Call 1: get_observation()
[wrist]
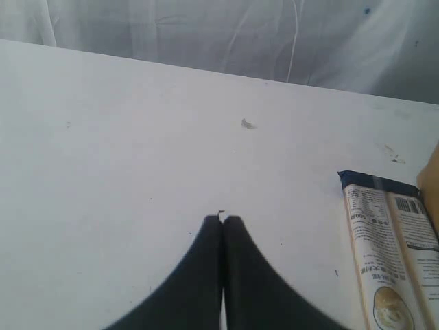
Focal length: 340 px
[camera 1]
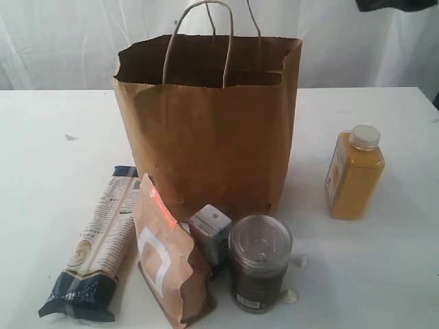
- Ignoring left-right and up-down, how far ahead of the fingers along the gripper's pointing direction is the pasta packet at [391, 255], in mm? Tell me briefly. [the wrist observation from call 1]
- Roughly 164mm ahead of the tips.
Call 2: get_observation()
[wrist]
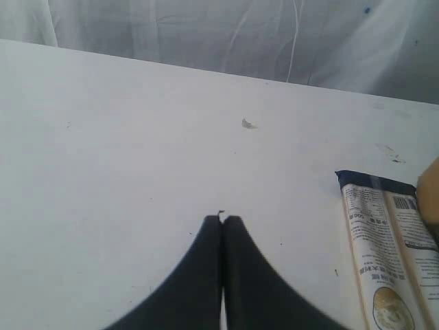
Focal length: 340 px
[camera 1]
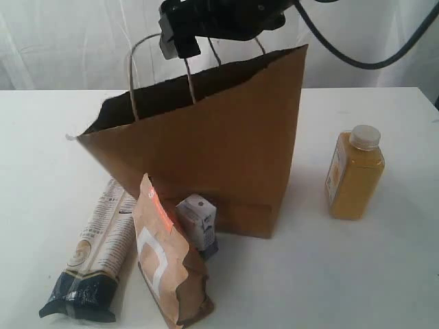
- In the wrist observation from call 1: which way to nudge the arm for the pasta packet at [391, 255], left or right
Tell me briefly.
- Right, no doubt.
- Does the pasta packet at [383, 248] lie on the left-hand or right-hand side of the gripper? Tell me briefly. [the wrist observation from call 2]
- Easy: right.
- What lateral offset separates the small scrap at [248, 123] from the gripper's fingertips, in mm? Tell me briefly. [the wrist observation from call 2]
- Maybe 45mm right.
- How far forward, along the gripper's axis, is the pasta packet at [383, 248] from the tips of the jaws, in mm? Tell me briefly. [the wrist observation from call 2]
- 161mm from the fingertips.
